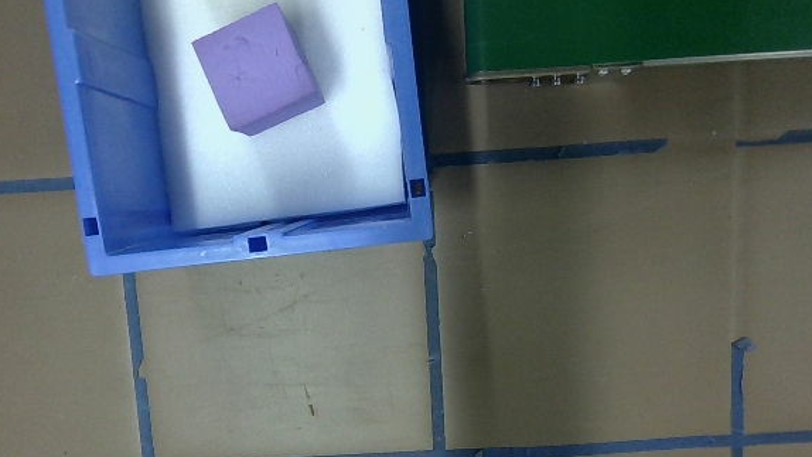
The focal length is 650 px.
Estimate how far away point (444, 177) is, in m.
0.505
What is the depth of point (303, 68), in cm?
41.0
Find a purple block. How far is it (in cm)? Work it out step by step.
Position in the image: (262, 81)
Endpoints: (214, 93), (300, 52)
Size in the image = √((300 - 214)² + (93 - 52)²) = 95 px
Physical size ≈ 6.0 cm
Depth = focal length × physical size / size in the image = 650 × 6.0 / 95 = 41.1 cm
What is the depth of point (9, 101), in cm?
51.1
